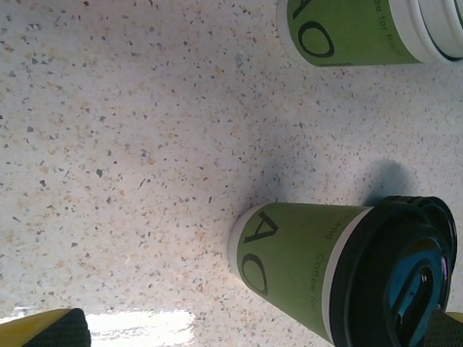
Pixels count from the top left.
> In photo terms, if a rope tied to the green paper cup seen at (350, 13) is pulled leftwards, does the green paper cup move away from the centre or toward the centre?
toward the centre
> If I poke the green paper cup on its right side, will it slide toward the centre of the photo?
yes
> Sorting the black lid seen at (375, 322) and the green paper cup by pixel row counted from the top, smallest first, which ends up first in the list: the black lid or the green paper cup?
the green paper cup
